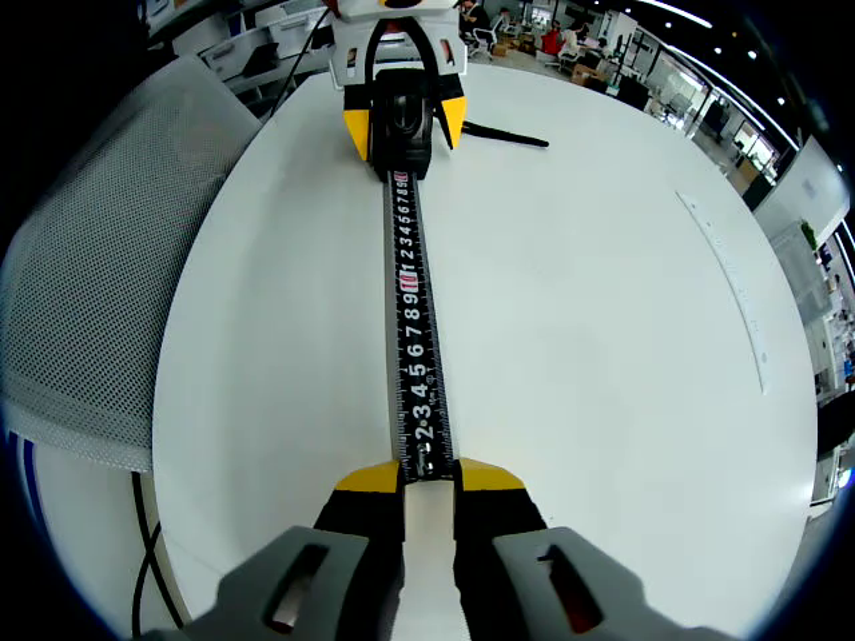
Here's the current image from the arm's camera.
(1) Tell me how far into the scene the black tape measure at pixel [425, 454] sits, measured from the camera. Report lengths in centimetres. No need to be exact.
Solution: 12 centimetres.
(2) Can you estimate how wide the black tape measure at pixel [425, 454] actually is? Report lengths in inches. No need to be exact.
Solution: 1 inch.
